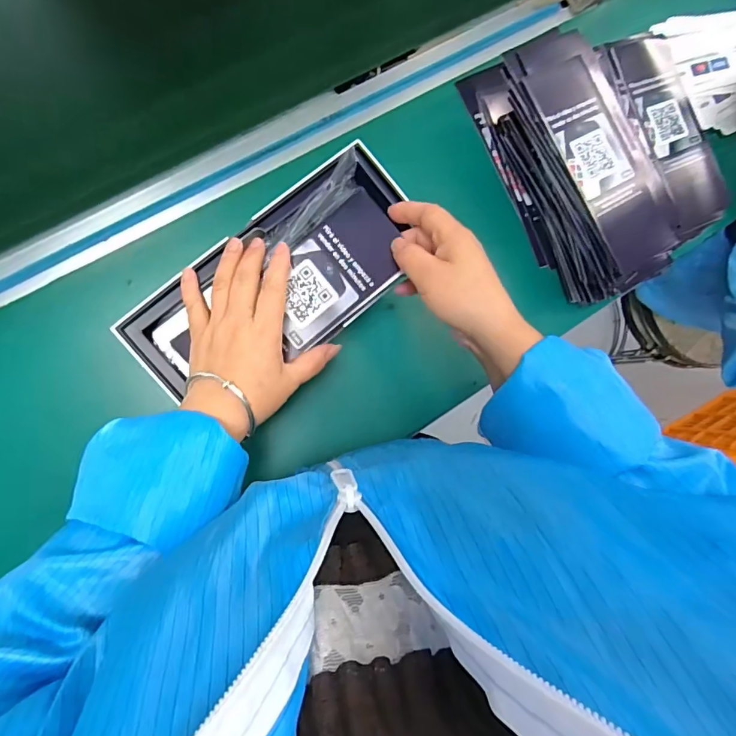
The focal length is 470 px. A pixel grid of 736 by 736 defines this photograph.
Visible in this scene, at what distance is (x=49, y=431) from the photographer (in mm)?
468

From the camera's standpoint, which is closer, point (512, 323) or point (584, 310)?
point (512, 323)

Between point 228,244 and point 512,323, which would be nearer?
point 512,323

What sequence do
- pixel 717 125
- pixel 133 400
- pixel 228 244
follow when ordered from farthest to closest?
pixel 717 125 > pixel 133 400 > pixel 228 244

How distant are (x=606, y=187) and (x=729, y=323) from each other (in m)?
0.32

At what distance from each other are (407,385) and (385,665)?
35.3 cm

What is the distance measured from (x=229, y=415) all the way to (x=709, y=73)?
66.3 cm

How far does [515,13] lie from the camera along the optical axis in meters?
0.53

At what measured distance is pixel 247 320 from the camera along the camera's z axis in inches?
14.07

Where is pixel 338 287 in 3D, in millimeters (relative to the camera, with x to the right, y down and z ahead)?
(-24, -66, 389)

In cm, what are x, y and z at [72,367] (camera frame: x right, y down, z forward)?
(-29.0, -0.1, 46.5)

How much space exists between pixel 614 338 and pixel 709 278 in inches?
28.39

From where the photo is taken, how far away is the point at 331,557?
0.640 feet

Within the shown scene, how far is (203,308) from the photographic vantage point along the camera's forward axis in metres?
0.37

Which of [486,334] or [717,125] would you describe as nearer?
[486,334]

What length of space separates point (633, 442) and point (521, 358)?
91mm

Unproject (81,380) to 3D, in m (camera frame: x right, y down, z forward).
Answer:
(-0.284, 0.013, 0.470)

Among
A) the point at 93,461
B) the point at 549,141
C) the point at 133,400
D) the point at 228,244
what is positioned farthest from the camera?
the point at 133,400

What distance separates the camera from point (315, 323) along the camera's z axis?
39.2 centimetres

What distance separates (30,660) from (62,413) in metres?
0.29

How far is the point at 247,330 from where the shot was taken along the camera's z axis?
0.35 m

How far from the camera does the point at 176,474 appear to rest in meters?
0.30

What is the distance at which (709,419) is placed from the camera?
1.32 metres
